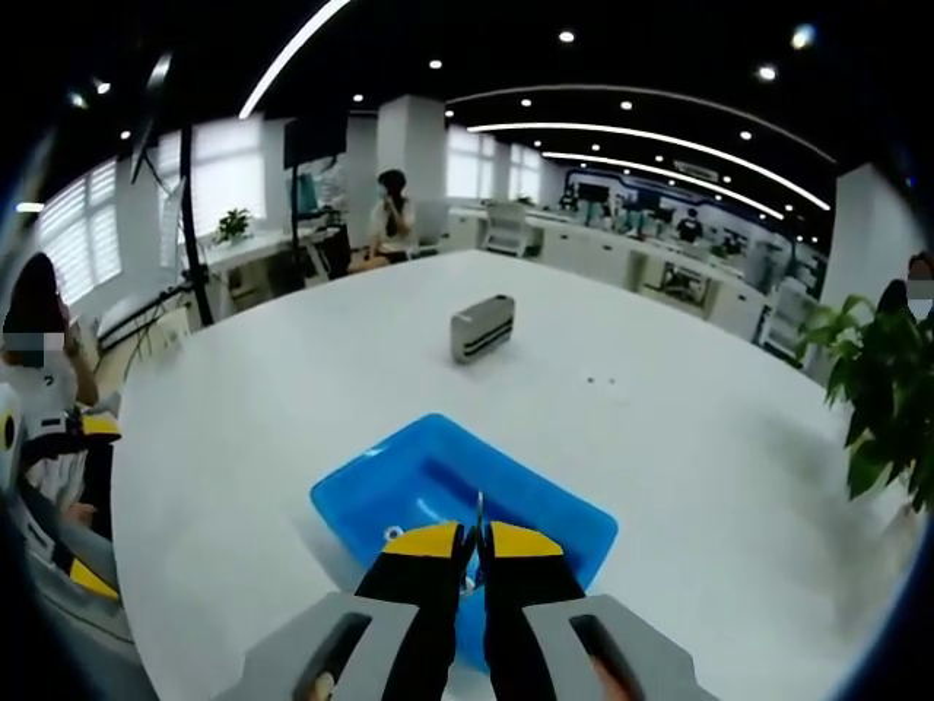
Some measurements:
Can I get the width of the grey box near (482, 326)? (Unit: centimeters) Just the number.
6
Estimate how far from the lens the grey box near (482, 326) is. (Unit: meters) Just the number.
0.40
